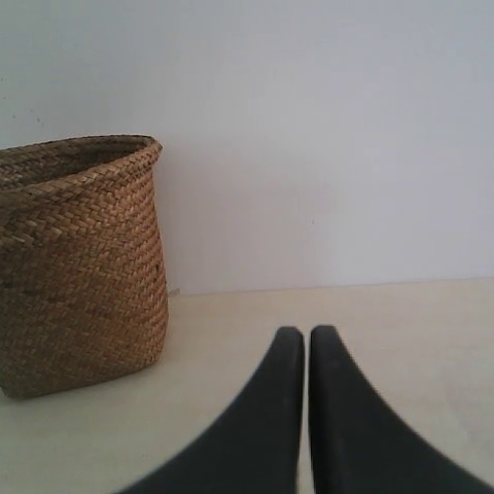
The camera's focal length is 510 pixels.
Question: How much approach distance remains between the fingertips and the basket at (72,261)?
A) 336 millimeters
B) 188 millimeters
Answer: A) 336 millimeters

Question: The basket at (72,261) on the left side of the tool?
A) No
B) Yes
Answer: B) Yes

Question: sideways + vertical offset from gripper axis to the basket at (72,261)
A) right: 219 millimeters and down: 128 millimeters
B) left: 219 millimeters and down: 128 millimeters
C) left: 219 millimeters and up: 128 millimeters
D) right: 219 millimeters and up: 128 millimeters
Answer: B) left: 219 millimeters and down: 128 millimeters

